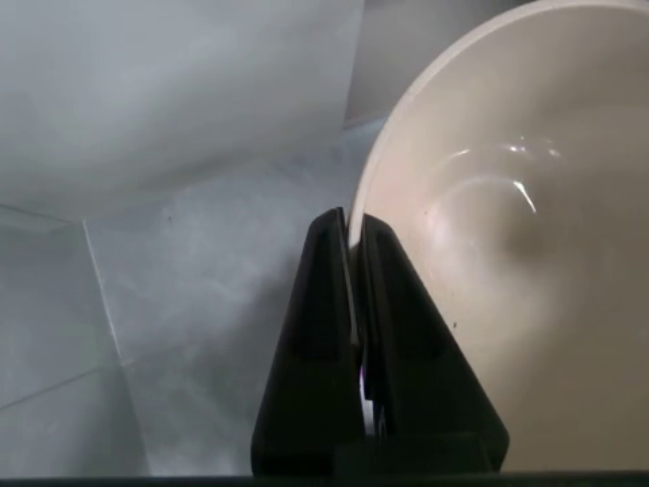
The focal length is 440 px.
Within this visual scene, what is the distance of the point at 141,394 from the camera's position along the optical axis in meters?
0.702

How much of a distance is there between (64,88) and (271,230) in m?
0.458

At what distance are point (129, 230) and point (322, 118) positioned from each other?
392 millimetres

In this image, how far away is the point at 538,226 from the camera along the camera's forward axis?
0.175m

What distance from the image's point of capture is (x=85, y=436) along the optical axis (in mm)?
559

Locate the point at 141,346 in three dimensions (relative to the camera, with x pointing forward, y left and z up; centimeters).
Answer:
(70.7, 29.7, -16.8)

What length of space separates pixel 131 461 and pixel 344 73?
62.3 centimetres

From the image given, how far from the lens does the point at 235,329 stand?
0.716 m

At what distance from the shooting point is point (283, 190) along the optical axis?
73.6cm

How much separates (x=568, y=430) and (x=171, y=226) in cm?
67.0

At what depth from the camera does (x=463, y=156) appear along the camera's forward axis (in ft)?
0.540

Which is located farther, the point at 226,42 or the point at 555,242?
the point at 226,42

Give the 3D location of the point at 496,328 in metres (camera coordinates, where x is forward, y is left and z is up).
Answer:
(0.175, -0.068, -0.034)

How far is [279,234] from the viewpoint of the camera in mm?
730

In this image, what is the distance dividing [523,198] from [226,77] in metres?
0.259

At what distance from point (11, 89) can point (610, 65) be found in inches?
12.35

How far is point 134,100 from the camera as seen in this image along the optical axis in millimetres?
333

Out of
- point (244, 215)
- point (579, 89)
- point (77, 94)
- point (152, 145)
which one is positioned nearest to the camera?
point (579, 89)

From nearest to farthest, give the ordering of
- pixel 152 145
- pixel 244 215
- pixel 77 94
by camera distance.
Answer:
pixel 77 94, pixel 152 145, pixel 244 215

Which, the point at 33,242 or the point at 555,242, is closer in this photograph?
the point at 555,242

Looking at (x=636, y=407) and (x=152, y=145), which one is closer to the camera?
(x=636, y=407)

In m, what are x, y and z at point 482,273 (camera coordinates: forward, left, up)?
(0.175, -0.062, -0.012)

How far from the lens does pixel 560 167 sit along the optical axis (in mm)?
168
